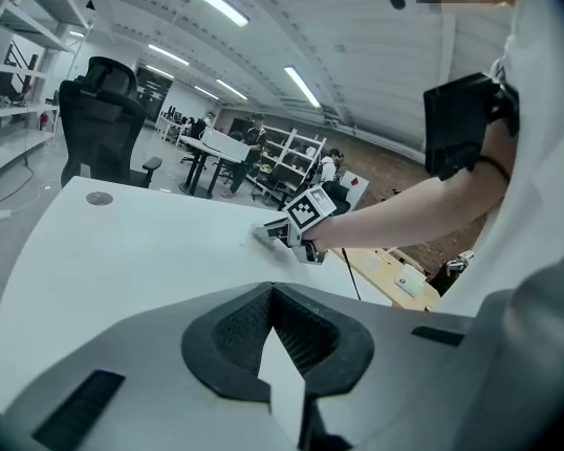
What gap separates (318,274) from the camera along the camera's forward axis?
1.433ft

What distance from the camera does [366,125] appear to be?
128.14 inches

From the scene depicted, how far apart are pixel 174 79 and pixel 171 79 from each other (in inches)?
6.37

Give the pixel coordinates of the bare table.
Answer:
(118, 254)

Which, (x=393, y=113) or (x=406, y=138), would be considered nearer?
(x=393, y=113)

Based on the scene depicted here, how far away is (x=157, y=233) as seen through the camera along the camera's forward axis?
249mm

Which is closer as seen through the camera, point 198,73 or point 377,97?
point 377,97

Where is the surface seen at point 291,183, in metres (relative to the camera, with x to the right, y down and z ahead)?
(0.246, -0.996, 3.687)

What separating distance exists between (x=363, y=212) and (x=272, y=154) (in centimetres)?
447.5

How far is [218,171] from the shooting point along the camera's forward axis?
2.29 m

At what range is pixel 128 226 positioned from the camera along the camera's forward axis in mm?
215

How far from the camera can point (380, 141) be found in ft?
9.90

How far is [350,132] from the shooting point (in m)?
3.36

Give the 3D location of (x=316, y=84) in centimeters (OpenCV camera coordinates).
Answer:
(78.8, -294.6, 256.7)

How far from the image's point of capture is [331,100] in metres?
2.65

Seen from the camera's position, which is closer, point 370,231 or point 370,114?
point 370,231

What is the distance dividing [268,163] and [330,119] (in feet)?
6.73

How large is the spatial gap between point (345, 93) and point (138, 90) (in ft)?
21.88
